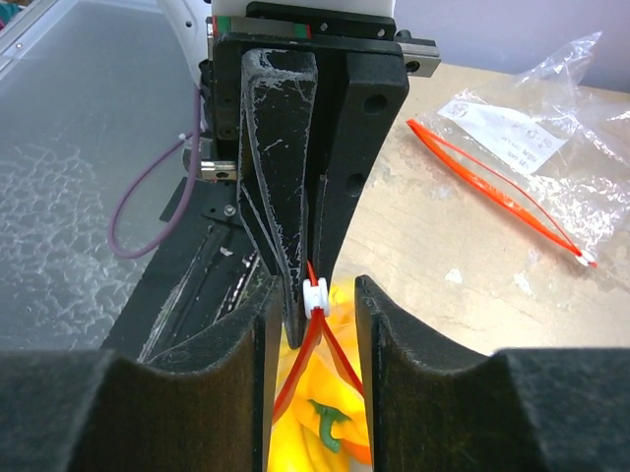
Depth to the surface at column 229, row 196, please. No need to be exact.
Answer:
463 mm.
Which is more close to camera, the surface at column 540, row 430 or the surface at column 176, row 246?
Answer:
The surface at column 540, row 430.
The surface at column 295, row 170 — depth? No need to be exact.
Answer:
137 mm.
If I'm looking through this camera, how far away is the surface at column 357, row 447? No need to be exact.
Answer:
226 mm.
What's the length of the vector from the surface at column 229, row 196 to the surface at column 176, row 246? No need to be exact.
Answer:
85 mm.
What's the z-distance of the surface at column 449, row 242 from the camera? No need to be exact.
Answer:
430 mm.
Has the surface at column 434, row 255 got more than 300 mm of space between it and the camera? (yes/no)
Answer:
Yes.
